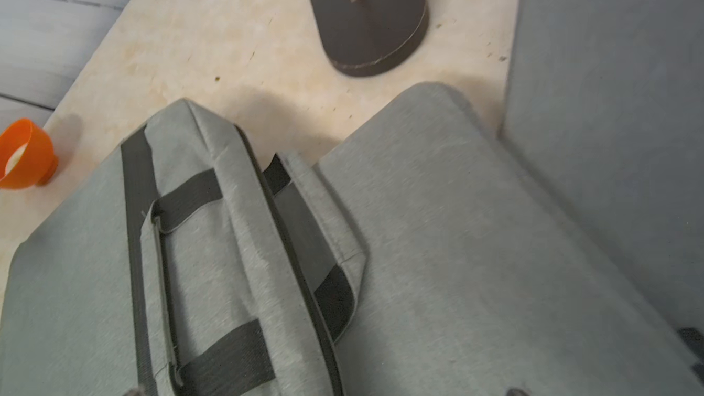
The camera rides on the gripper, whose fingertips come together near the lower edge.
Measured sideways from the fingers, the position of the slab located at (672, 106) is 21.1 cm right.
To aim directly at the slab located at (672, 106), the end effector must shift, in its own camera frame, up.
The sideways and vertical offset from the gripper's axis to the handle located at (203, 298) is 8.5 cm left and 8.4 cm down.
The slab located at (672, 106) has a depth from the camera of 21.6 cm.
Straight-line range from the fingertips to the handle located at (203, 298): 17.2 cm.
